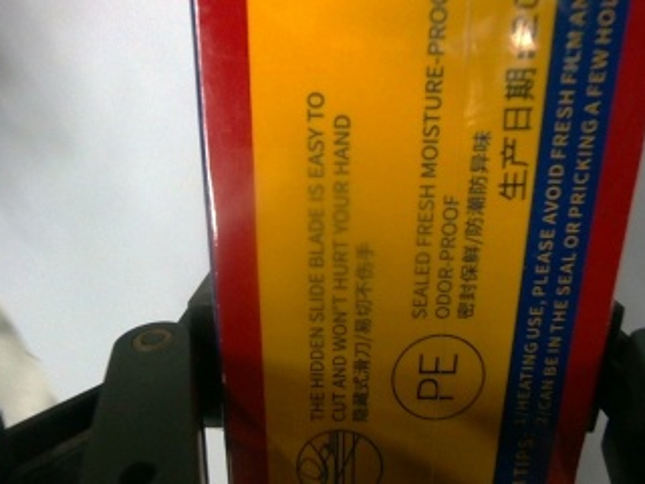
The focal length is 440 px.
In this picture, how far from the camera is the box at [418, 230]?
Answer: 6.5 centimeters
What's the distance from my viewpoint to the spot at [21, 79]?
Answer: 23.0 centimeters
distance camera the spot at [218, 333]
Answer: 7.2 centimeters
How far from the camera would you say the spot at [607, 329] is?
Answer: 6.7 centimeters
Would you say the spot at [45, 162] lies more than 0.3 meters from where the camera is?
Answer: No
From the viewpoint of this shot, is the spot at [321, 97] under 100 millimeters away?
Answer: Yes
